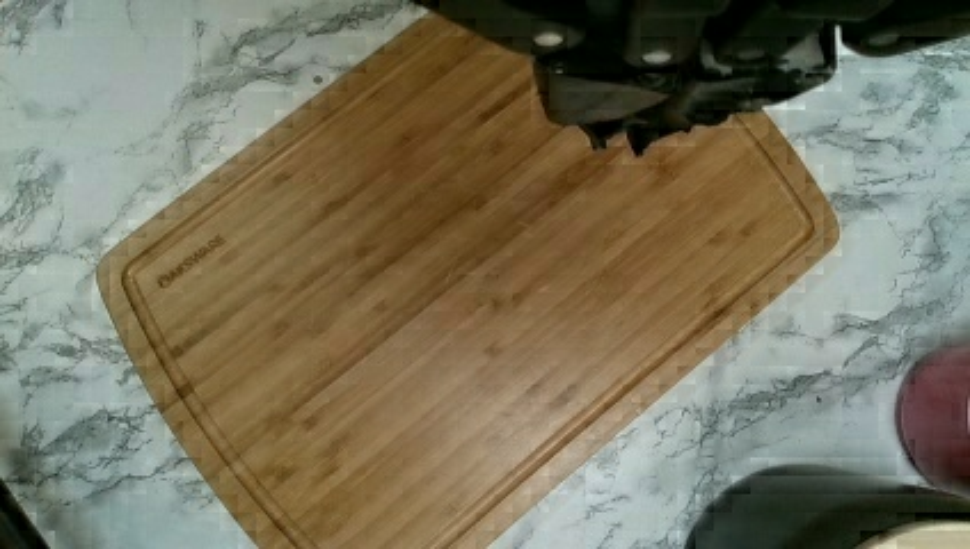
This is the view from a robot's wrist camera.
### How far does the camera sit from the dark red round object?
about 42 centimeters

